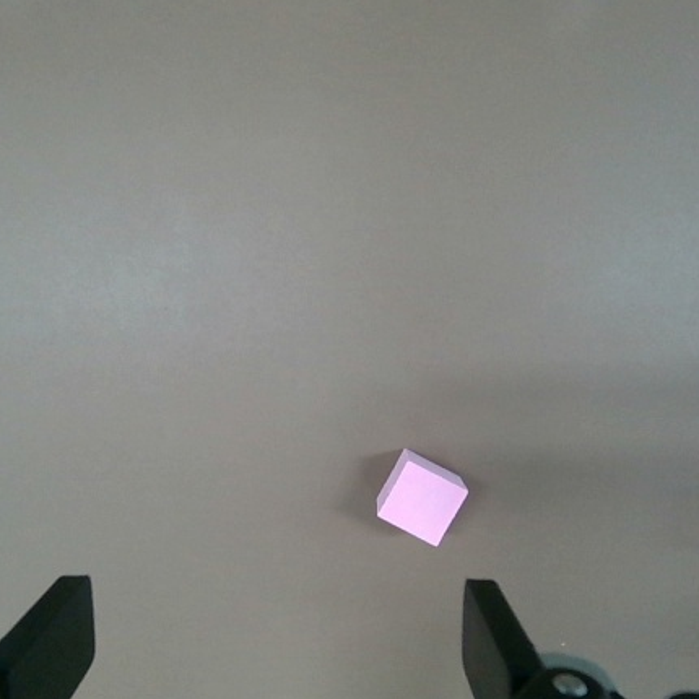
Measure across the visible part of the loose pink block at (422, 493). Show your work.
Actual size ≈ 6.9 cm
Endpoints: (403, 531), (438, 465)
Size in pixels = √((438 - 403)² + (531 - 465)²) = 75 px
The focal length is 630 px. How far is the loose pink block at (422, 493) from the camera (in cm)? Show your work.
Depth = focal length · actual size / size in pixels = 630 · 6.9 / 75 = 58.0 cm
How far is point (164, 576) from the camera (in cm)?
65.8
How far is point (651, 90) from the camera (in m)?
0.599
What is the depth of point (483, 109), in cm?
60.7
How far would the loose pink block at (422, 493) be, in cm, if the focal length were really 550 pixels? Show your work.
Depth = focal length · actual size / size in pixels = 550 · 6.9 / 75 = 50.6 cm
